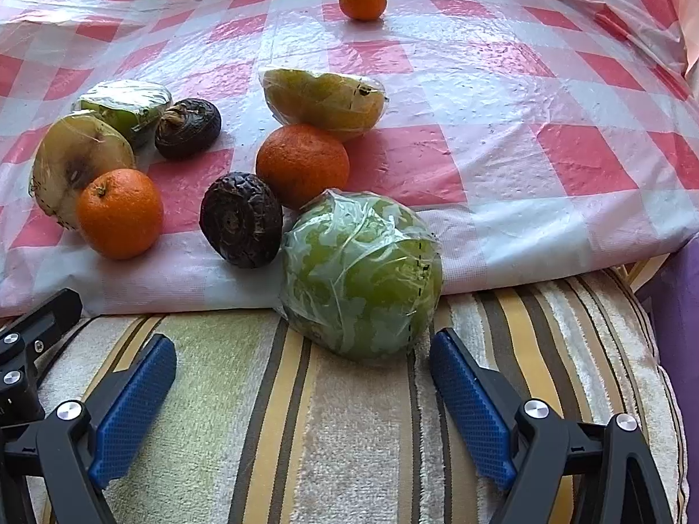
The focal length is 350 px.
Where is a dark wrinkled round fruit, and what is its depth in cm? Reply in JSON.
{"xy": [239, 212], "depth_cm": 13.1}
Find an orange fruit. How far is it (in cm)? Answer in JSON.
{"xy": [118, 209], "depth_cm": 14.0}
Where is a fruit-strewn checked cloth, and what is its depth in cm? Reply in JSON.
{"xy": [545, 132], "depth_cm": 16.0}
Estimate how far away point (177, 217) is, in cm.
17.1
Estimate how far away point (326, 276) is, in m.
0.106
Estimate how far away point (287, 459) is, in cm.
9.2
